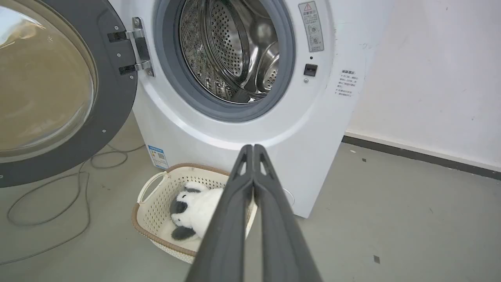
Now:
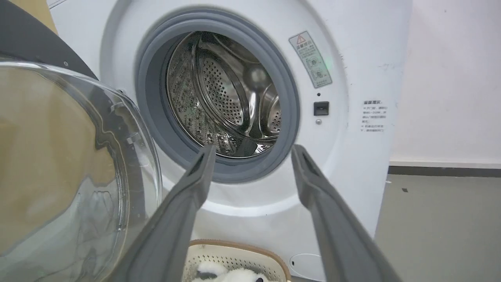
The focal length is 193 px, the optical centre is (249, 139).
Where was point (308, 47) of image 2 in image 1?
[312, 16]
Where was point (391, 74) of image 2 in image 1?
[367, 52]
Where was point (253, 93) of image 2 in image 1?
[256, 47]
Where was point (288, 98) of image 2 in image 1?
[286, 56]
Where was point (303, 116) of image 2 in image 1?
[295, 74]
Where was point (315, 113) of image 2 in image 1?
[305, 73]
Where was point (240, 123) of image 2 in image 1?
[238, 74]
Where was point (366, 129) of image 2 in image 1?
[339, 92]
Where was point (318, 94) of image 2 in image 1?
[311, 57]
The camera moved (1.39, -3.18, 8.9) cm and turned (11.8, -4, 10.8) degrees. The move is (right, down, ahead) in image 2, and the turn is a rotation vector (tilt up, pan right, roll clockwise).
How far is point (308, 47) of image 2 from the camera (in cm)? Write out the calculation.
Match in image 1: (312, 16)
Lens distortion: small
Without the rotation = (312, 16) rotated by (-11.8, 4, -10.8) degrees = (301, 54)
Disparity in x = 301 - 308 = -7 px, too small to triangulate
Depth by eye ≈ 26.9 cm
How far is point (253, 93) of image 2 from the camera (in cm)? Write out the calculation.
Match in image 1: (256, 47)
Lens distortion: small
Without the rotation = (256, 47) rotated by (-11.8, 4, -10.8) degrees = (256, 91)
Disparity in x = 256 - 253 = 3 px, too small to triangulate
Depth by eye ≈ 72.9 cm
